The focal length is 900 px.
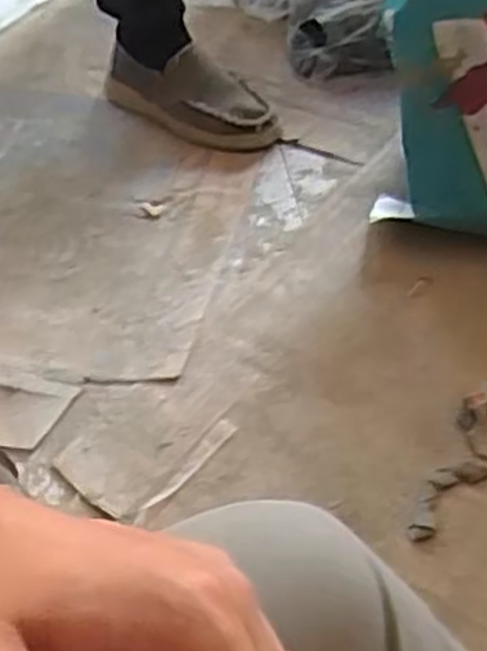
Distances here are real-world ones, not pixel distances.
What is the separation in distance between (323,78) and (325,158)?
0.180m

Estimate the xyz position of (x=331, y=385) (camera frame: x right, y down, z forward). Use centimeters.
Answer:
(9.3, 6.5, 94.9)

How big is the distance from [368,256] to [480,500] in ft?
1.158

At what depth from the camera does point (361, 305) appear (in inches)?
40.62

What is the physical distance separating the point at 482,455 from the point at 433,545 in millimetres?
116

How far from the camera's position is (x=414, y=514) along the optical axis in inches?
32.68

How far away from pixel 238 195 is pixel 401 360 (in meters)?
0.338

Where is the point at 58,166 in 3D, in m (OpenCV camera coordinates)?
(-0.247, -0.208, 1.248)

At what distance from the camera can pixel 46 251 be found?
3.644 ft

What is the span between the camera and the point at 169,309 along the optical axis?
104.5cm

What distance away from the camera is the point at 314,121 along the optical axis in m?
1.296

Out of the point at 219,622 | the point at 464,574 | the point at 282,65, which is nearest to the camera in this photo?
the point at 219,622

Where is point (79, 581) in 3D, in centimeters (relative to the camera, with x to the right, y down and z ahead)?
(-3.9, 6.2, 21.3)

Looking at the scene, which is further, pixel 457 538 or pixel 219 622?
pixel 457 538

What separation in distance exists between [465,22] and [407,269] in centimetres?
26.6

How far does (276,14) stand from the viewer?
1.449 meters

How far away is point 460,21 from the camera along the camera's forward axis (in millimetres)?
979

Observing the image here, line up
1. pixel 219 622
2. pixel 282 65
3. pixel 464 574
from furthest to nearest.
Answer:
pixel 282 65 > pixel 464 574 > pixel 219 622

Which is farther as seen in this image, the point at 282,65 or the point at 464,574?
the point at 282,65

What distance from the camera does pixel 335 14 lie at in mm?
1373

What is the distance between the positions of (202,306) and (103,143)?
376mm

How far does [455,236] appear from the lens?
1.074m
